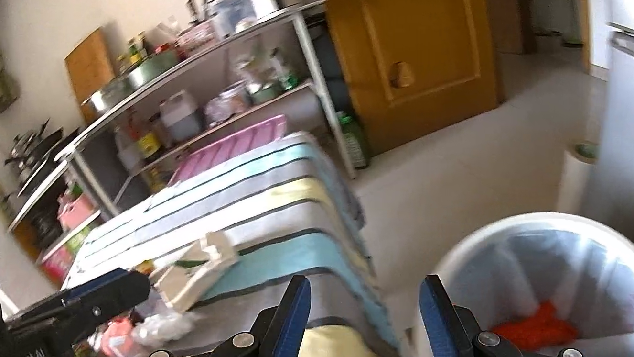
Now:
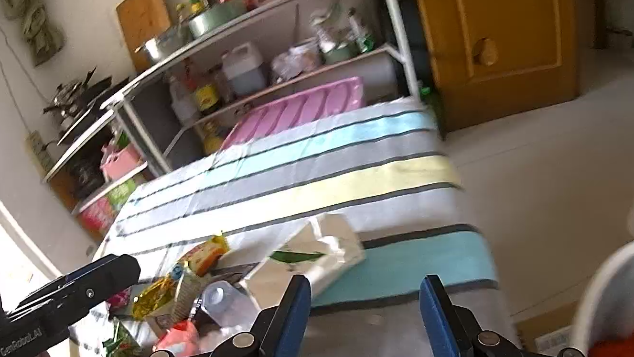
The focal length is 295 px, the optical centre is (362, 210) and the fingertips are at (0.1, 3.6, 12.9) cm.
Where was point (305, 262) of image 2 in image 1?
[196, 267]
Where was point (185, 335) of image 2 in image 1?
[123, 329]
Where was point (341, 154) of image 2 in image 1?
[238, 187]
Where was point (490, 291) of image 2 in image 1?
[326, 276]
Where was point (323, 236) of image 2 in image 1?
[207, 246]
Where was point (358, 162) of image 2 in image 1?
[247, 192]
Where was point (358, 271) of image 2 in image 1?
[235, 271]
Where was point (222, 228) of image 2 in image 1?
[153, 255]
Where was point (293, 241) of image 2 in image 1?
[188, 253]
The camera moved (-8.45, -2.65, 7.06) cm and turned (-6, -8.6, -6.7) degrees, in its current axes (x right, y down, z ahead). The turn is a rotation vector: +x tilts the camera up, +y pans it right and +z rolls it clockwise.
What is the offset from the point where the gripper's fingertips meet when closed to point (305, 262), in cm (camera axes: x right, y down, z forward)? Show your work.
Match in image 1: (196, 267)
Lens distortion: too large to triangulate
Depth: about 20.2 cm
Right of the camera = (x - centre x) * depth / focal length = (305 - 362) * 20.2 / 295 = -3.9 cm
Down from the camera = (y - centre y) * depth / focal length = (262 - 210) * 20.2 / 295 = 3.6 cm
From the fingertips = (right, down, depth) - fingertips = (-3.9, 3.6, 20.2) - (0.1, 3.6, 12.9) = (-4.0, 0.0, 7.3) cm
If I closed now, would that point be between the fingertips? no
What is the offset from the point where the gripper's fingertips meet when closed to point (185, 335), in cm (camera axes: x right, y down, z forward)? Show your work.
Match in image 1: (123, 329)
Lens distortion: too large to triangulate
Depth: about 17.2 cm
Right of the camera: about -12.8 cm
Down from the camera: about 9.1 cm
From the fingertips = (right, down, depth) - fingertips = (-12.8, 9.1, 17.2) - (0.1, 3.6, 12.9) = (-12.9, 5.5, 4.3) cm
If I closed now, would that point be between the fingertips? no
